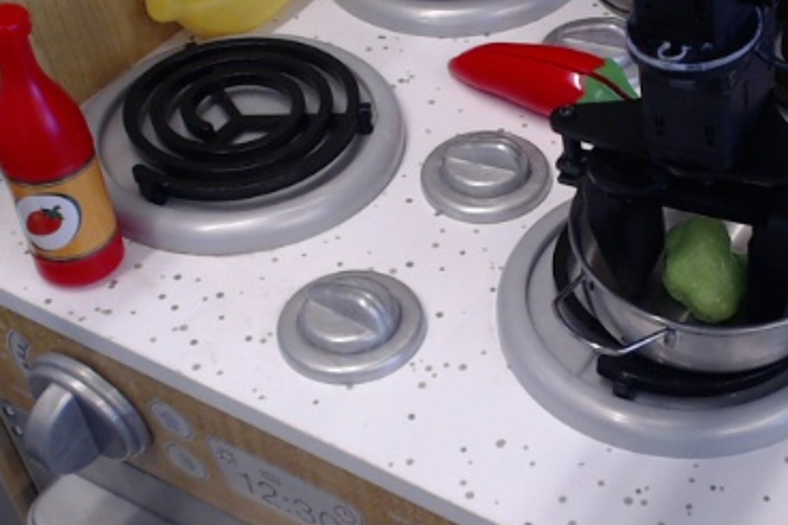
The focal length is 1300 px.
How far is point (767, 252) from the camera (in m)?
0.411
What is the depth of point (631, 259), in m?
0.446
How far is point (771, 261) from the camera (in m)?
0.413
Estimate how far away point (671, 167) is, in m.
0.402
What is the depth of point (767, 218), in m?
0.407
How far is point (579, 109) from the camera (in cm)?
42.4
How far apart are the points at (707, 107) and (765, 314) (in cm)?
8.7
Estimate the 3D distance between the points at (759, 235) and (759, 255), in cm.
0.9
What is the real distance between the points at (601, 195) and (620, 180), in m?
0.009
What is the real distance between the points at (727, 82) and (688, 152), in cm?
3.2
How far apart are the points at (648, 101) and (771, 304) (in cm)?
8.6
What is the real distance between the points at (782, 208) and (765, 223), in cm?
0.7
